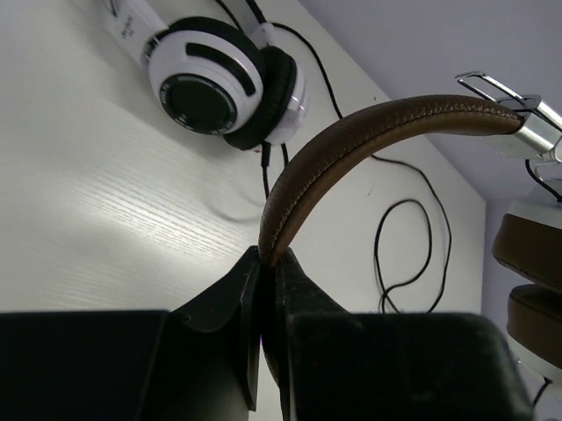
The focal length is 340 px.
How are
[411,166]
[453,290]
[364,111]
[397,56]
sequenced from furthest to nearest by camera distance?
[453,290]
[411,166]
[397,56]
[364,111]

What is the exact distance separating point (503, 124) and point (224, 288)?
0.108 meters

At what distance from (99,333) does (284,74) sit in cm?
29.7

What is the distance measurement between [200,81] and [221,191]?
4.78 inches

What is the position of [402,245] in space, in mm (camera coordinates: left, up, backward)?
(-198, -50, -571)

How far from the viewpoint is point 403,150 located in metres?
0.604

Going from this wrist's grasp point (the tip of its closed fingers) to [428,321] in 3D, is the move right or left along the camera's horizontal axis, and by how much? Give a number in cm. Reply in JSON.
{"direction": "right", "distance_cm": 2.0}

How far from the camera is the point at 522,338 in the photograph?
0.525 feet

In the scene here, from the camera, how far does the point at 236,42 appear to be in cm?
26.5

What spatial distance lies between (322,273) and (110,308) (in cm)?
25.2

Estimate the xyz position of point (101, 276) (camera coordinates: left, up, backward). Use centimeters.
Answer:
(14.6, -4.9, -27.3)

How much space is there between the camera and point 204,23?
0.260 metres

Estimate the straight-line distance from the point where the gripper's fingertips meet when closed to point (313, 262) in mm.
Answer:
288

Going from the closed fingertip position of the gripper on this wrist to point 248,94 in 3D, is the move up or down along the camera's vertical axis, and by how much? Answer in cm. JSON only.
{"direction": "up", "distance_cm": 11.6}

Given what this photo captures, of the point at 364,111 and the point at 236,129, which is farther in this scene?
the point at 236,129

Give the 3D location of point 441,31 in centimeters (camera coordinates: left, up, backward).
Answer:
(-21.5, 25.1, -46.3)

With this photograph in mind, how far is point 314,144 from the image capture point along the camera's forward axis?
119mm

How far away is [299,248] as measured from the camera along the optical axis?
417 millimetres

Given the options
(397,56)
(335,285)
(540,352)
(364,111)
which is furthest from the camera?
(397,56)

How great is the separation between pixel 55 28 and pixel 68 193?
0.432ft

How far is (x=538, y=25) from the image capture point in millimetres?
428

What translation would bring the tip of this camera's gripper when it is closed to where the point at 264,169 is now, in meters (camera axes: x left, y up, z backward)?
(0.011, 0.057, -0.161)

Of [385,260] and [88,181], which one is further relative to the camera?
[385,260]

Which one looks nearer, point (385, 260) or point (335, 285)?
point (335, 285)

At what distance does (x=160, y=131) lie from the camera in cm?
31.7

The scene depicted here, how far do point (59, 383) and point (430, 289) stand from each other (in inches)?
26.18

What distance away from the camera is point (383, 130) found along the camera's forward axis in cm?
11.0
